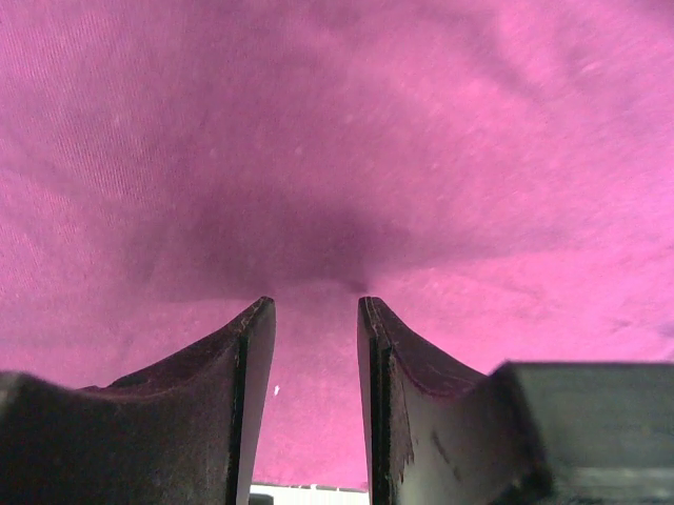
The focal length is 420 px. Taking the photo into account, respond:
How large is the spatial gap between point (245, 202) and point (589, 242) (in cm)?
12.5

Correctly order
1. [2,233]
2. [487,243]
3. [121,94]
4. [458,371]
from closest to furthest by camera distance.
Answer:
1. [458,371]
2. [121,94]
3. [2,233]
4. [487,243]

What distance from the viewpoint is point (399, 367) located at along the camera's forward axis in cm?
8.0

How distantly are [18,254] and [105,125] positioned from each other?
0.183ft

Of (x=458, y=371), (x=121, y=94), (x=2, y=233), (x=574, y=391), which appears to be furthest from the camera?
(x=2, y=233)

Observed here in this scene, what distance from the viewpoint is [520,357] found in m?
0.202

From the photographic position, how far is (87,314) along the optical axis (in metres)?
0.146

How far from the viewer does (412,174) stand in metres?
0.125

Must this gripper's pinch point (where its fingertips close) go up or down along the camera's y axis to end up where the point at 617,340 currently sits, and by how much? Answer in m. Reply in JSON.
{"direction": "down", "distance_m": 0.025}

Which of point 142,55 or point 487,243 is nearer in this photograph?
point 142,55

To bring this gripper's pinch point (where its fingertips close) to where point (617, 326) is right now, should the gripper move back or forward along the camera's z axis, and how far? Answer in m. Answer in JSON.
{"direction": "forward", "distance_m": 0.045}

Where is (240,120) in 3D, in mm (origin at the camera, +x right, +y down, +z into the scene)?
(-25, -35, 107)

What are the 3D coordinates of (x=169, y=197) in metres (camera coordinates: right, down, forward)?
(-0.049, -0.017, 0.120)

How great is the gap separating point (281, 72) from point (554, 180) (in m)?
0.091

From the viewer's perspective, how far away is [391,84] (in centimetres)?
10.6

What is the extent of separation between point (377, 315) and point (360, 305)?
2.2 centimetres

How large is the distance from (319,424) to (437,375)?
0.535 feet

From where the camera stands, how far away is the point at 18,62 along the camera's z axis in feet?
0.302

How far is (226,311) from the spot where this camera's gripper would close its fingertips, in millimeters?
34

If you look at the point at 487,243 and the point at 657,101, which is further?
the point at 487,243

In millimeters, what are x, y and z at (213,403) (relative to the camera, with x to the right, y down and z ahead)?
(-21, 25, 70)

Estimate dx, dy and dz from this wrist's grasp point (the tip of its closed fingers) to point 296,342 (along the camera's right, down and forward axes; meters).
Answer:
(-0.009, 0.019, 0.023)

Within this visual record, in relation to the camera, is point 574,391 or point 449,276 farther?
point 449,276

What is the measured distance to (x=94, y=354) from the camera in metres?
0.161

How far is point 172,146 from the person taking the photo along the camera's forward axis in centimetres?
11.0

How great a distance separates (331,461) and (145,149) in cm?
21.6

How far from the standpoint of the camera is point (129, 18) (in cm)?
8.9
